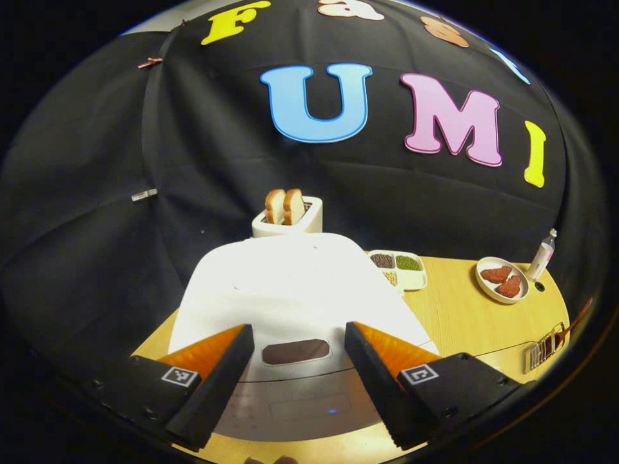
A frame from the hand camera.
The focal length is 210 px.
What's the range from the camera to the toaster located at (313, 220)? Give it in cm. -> 48.3 cm
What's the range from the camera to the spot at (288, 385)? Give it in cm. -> 11.7 cm
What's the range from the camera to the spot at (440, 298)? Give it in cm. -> 40.0 cm
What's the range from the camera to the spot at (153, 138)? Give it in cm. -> 52.4 cm
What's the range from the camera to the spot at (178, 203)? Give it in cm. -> 66.1 cm
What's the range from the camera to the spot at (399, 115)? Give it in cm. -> 44.0 cm
